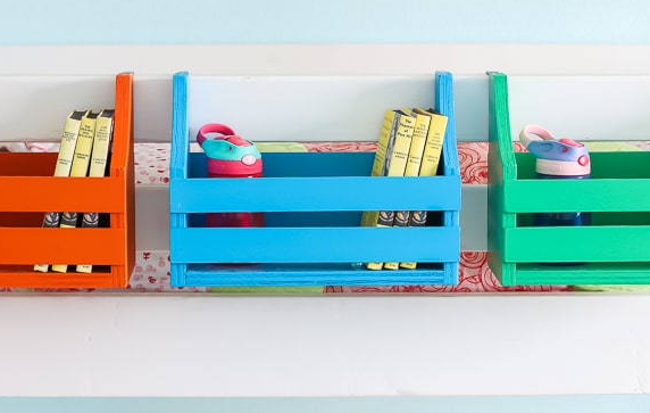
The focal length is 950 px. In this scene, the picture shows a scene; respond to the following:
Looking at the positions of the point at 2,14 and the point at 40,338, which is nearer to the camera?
the point at 40,338

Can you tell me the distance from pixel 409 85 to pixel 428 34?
0.98 m

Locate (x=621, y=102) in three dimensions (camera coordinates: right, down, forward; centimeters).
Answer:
(39, -14, 126)

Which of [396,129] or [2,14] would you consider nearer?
[396,129]

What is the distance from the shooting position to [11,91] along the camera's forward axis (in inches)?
48.6

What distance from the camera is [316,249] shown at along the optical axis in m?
1.18

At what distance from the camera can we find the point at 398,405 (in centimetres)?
223

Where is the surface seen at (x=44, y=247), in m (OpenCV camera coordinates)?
(-0.34, 0.05, 1.17)

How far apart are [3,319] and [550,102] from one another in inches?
31.2

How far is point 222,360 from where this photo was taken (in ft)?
4.32

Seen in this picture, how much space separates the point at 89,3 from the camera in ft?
7.05

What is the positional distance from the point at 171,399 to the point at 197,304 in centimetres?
98

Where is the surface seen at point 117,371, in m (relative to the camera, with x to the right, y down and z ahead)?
(-0.29, 0.23, 1.32)

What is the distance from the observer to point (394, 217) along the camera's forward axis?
3.96ft

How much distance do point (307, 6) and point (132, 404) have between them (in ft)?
3.27

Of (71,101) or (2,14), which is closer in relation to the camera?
(71,101)

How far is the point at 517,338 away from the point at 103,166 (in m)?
0.60

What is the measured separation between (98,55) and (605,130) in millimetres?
1263

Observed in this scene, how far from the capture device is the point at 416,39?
2191mm

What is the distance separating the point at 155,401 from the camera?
7.24ft

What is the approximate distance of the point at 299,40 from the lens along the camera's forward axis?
218cm
